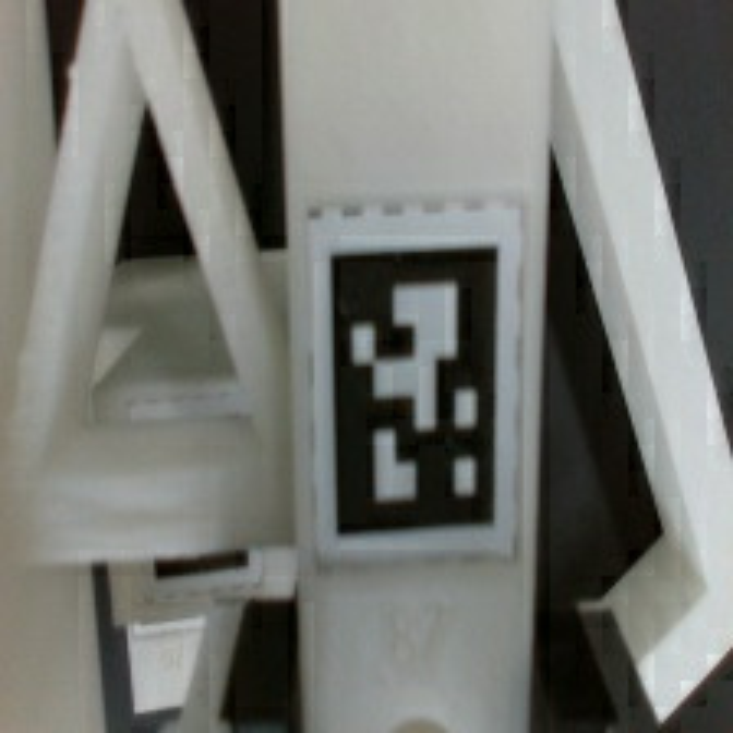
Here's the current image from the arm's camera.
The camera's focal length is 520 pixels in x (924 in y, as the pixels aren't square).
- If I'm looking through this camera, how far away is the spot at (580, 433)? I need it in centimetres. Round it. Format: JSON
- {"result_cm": 23}
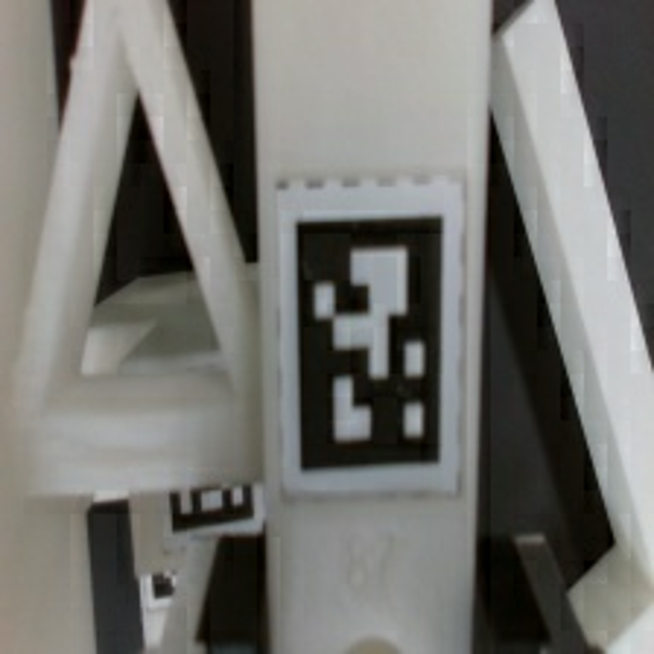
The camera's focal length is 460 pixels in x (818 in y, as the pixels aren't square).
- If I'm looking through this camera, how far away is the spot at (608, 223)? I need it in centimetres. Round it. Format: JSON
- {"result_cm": 19}
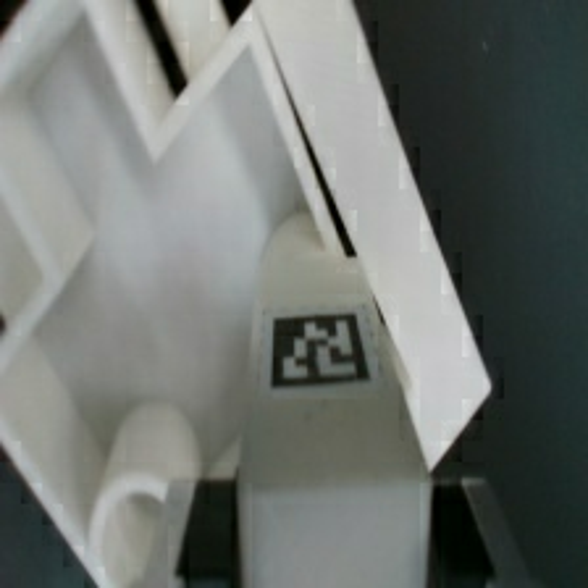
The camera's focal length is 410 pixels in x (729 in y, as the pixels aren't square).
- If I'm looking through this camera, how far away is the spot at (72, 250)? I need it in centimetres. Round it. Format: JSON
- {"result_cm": 13}
